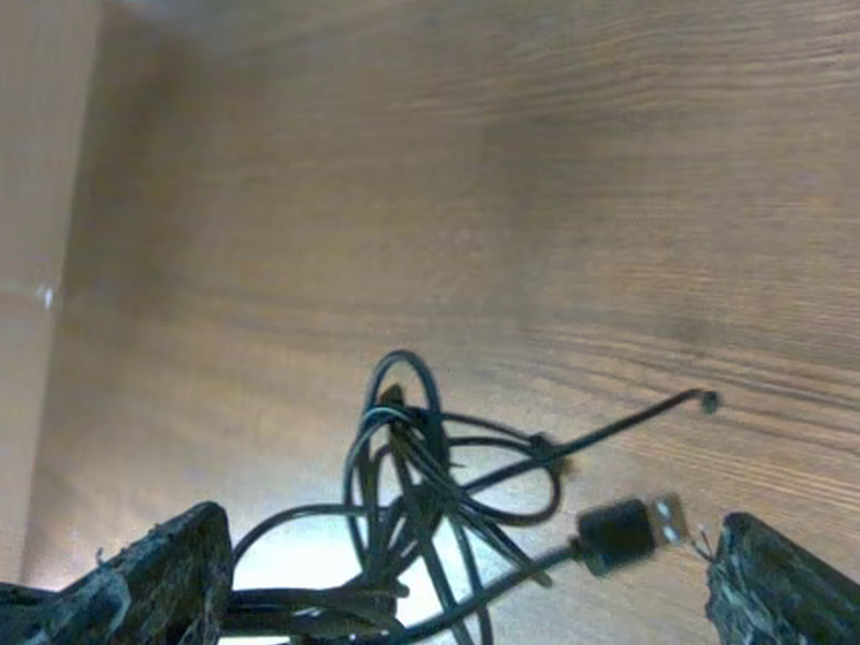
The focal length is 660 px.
Q: will need to grip the plug at (627,528), how wide is it
A: 30 millimetres
Q: From this vantage point, how far off is the plug at (627,528)?
A: 351 millimetres
